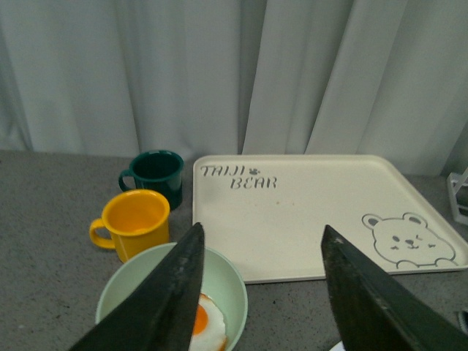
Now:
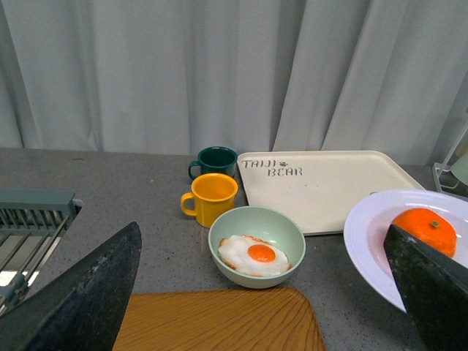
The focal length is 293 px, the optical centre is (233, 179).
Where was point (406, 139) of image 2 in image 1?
[414, 142]
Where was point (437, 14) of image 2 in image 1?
out of view
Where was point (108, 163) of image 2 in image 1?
[32, 167]
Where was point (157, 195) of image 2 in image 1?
[78, 214]
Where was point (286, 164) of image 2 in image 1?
[257, 172]
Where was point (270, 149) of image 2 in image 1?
[240, 151]
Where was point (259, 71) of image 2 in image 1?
[216, 49]
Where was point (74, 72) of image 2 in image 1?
out of view
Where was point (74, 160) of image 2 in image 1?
out of view
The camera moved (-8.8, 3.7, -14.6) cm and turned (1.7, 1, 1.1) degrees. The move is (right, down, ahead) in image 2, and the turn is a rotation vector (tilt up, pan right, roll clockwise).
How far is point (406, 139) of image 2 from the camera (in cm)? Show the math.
Same point in image 1: (414, 142)
Lens distortion: small
With the camera's turn undone = (414, 142) rotated by (-1.7, -1, -1.1) degrees = (406, 148)
Disparity in y = 148 - 139 = 9 px, too small to triangulate
Depth ≈ 68.1 cm
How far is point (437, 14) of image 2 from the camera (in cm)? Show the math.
Same point in image 1: out of view, so can't triangulate
Depth ≈ 53.9 cm
